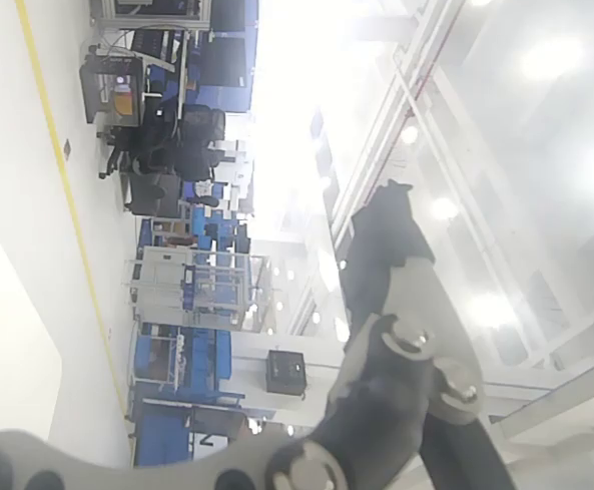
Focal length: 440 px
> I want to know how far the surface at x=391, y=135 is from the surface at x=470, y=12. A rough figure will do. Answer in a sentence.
I get 1.6 m.
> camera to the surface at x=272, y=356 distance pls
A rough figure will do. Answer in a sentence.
It's 6.6 m away.
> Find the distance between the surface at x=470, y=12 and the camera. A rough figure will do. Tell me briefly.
5.3 m.
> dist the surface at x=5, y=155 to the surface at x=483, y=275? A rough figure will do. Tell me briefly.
5.0 m
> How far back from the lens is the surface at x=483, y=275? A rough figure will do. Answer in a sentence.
It's 5.6 m away.
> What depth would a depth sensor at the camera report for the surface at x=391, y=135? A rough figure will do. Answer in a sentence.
The depth is 6.3 m.
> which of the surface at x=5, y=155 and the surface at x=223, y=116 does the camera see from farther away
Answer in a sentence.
The surface at x=223, y=116 is the farther one.
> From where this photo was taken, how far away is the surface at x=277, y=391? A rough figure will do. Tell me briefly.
6.6 m or so.
